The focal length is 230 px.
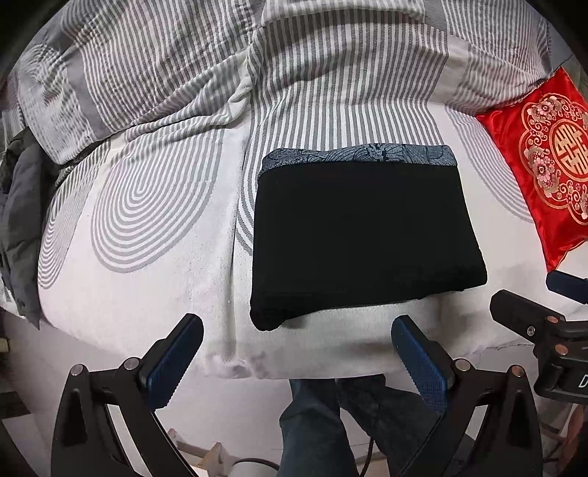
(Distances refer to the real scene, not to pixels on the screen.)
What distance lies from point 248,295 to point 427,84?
0.53 metres

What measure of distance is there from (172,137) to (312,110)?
289 millimetres

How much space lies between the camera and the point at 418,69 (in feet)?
0.96

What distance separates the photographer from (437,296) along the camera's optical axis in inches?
11.38

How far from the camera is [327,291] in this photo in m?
0.24

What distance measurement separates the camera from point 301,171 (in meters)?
0.28

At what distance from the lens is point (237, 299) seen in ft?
1.10

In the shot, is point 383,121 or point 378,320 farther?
point 383,121

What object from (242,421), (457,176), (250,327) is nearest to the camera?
(457,176)

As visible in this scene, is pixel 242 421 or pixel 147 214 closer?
pixel 147 214

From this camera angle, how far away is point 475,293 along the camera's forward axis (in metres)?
0.28

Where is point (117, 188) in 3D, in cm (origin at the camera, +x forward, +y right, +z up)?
(37.7, -38.7, 13.0)

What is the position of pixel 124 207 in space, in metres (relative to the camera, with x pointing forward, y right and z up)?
(0.368, -0.348, 0.083)

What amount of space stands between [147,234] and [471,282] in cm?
50.0

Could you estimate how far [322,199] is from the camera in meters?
0.26

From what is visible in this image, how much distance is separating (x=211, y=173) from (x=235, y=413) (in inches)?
34.08

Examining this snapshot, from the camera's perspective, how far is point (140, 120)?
38.0 centimetres
